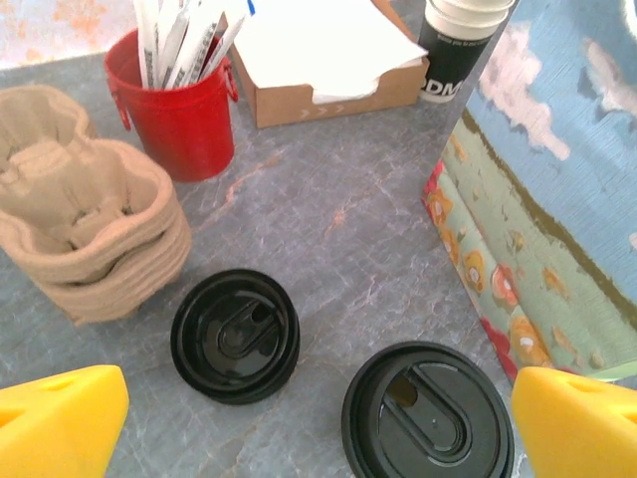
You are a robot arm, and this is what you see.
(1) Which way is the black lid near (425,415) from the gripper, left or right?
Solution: right
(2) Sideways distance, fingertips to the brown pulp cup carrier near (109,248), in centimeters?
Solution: 12.6 cm to the left
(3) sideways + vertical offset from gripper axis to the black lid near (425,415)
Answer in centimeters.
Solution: 5.4 cm to the right and 9.4 cm down
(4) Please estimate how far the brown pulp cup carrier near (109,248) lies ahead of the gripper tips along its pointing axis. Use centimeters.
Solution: 13.8 cm
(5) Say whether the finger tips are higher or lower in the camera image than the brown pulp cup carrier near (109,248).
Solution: lower
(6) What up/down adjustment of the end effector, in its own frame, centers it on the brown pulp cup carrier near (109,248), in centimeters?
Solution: 3.5 cm down
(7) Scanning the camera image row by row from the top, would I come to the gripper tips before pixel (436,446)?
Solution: yes
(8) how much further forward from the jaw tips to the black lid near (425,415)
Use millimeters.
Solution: 70 mm
